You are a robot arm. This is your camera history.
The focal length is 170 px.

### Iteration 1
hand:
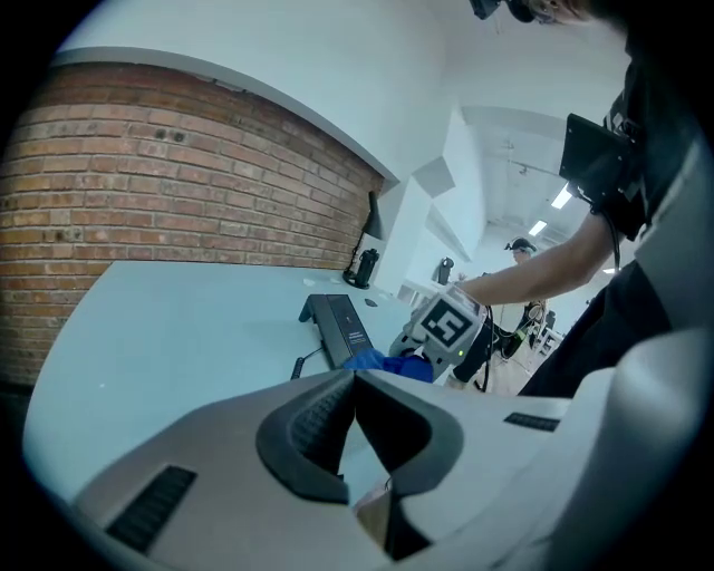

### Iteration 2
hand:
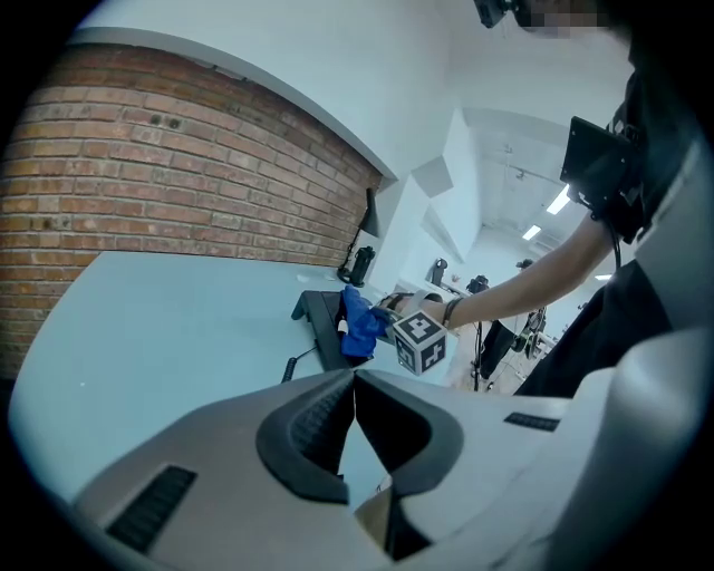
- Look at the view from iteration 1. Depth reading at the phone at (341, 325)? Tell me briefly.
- Estimated at 37.7 cm.
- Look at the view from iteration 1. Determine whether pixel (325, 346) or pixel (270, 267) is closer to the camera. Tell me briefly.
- Should be pixel (325, 346).
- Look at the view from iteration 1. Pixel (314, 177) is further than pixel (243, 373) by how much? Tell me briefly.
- 47.0 cm farther.
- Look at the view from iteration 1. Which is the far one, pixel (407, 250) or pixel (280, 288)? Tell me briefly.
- Pixel (407, 250) lies farther out.
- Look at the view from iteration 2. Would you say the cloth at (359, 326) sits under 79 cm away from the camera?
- yes
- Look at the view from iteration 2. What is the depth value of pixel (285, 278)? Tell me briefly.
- Close to 63.2 cm.
